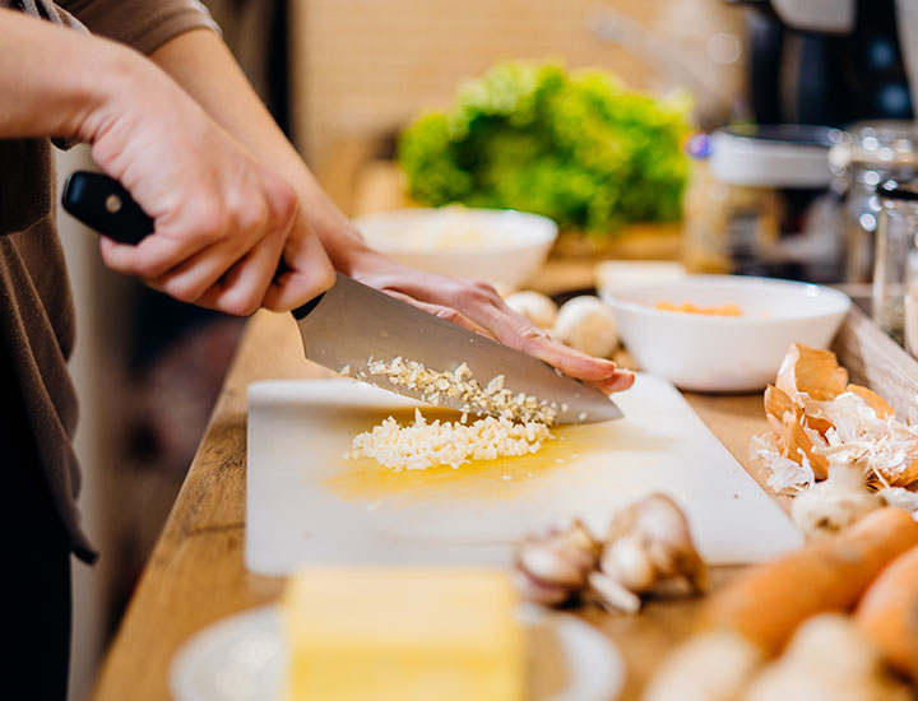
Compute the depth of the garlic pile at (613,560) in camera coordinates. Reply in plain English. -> The camera is 686 millimetres from the garlic pile at (613,560).
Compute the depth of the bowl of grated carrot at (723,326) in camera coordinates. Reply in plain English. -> The camera is 934 millimetres from the bowl of grated carrot at (723,326).
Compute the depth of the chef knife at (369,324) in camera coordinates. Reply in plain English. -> The camera is 857 millimetres from the chef knife at (369,324).
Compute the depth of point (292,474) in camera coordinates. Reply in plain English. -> The camera is 814 millimetres from point (292,474).
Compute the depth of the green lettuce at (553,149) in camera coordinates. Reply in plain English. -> The camera is 1475 millimetres from the green lettuce at (553,149).
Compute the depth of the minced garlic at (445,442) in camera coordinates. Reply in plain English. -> The camera is 827 millimetres from the minced garlic at (445,442).
